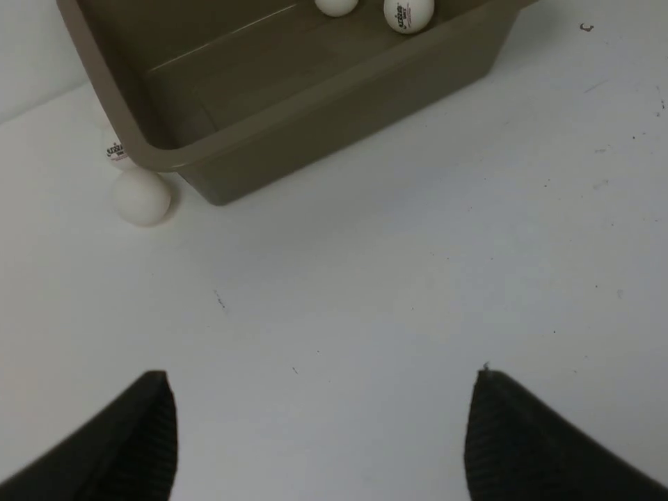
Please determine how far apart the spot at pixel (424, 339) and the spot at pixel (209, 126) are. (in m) I get 0.236 metres.
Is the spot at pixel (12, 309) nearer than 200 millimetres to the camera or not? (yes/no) No.
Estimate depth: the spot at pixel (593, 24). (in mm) It's about 543 millimetres away.
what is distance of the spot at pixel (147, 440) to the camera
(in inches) It's about 3.8 inches away.
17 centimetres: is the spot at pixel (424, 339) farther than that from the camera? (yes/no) Yes.
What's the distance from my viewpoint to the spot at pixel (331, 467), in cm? The camera is 35.6 centimetres from the spot at pixel (331, 467).
